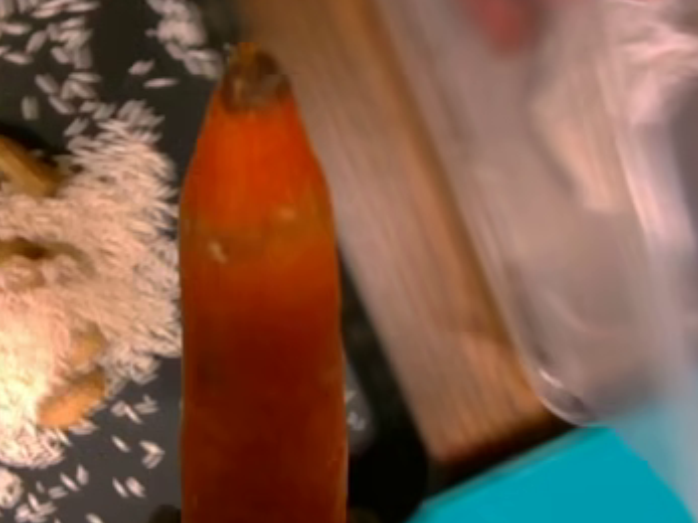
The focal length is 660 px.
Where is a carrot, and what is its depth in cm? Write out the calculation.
Pixel: (264, 429)
Edge pixels: (186, 357), (341, 356)
Span in the image = sqrt((341 - 186)^2 + (357 - 356)^2) = 155 px
Actual span: about 1.9 cm
Distance from the camera = focal length * actual span / span in the image = 660 * 1.9 / 155 = 8.1 cm
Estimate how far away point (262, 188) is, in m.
0.07
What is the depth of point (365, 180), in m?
0.22
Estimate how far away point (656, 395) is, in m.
0.25
